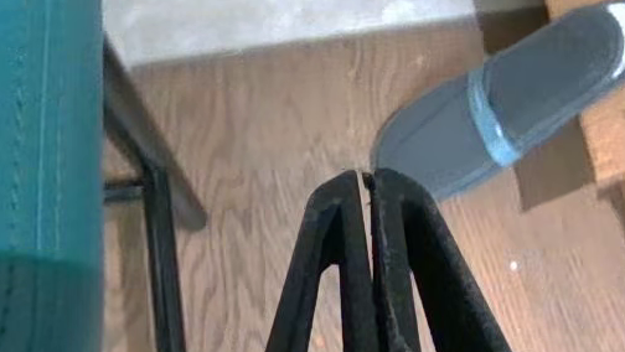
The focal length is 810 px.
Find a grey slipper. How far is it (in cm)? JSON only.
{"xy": [489, 115], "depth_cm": 73.0}
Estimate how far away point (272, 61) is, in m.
0.89
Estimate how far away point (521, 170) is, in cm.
83.0
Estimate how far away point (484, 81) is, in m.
0.74
